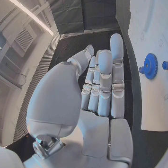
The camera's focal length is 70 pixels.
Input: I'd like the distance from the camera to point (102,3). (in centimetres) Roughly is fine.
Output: I'd say 60 centimetres.
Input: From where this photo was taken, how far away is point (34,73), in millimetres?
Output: Looks like 1145 millimetres.
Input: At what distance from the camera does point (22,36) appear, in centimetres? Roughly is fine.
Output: I'd estimate 101 centimetres.
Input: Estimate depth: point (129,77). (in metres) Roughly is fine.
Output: Point (129,77) sits about 0.69 metres away.
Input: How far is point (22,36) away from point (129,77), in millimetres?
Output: Looks like 2420 millimetres.
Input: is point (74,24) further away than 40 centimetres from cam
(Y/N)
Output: Y
